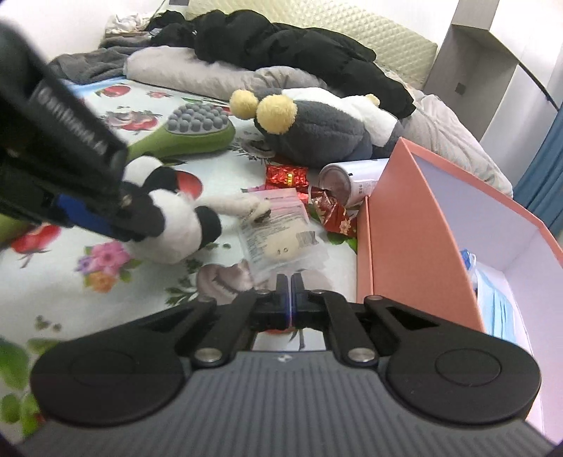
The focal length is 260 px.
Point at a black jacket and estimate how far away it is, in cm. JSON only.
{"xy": [243, 38], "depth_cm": 52.8}
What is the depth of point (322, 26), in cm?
142.7
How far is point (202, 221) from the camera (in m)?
0.192
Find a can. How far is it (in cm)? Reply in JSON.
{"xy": [350, 181], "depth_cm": 30.0}
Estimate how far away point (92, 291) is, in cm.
16.0
